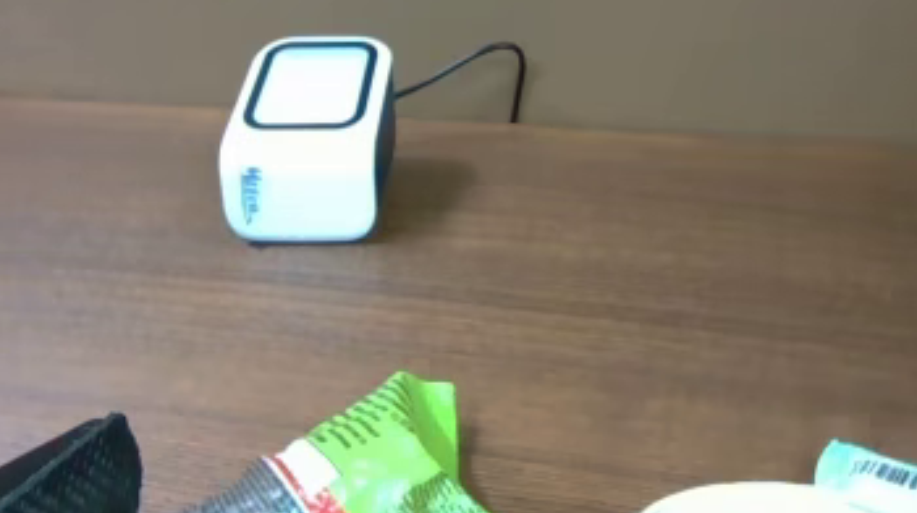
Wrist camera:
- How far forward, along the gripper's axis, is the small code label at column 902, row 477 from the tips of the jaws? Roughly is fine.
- About 15 cm, forward only.
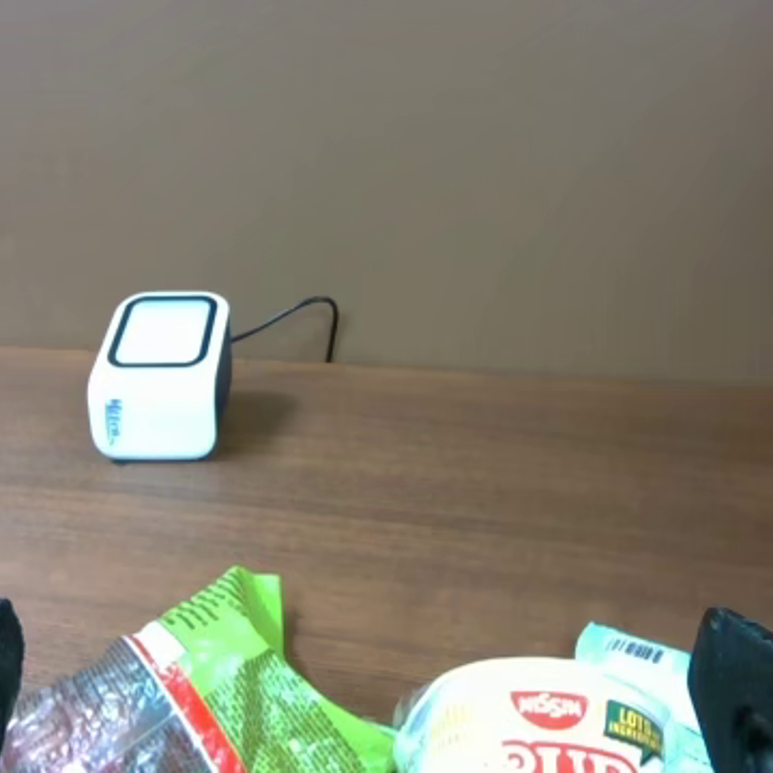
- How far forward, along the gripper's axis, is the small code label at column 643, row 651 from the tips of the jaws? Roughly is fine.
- About 15 cm, forward only.
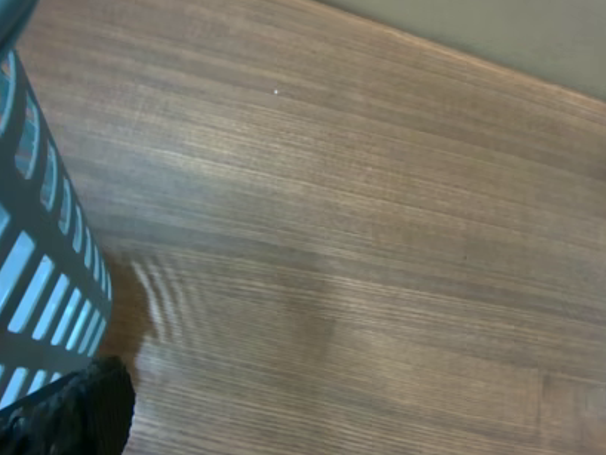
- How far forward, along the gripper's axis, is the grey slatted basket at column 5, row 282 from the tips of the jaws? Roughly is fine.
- About 5 cm, forward only.
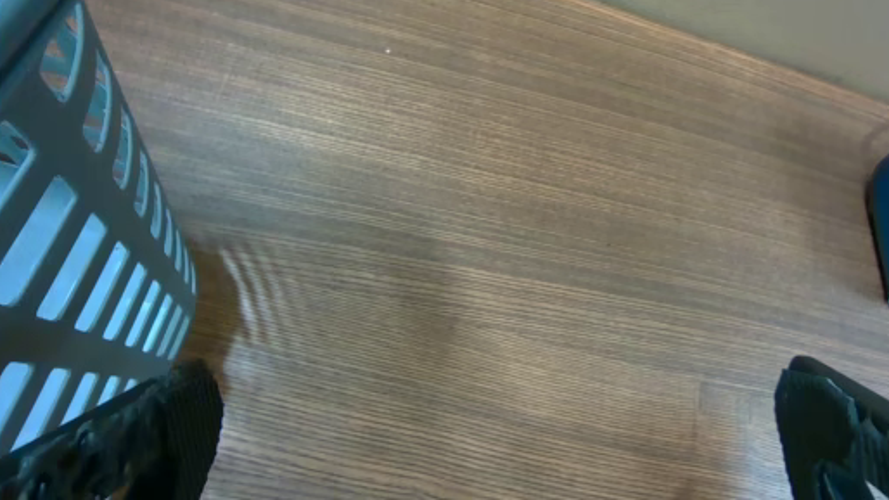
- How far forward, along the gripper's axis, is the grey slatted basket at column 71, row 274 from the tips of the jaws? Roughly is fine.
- About 5 cm, forward only.
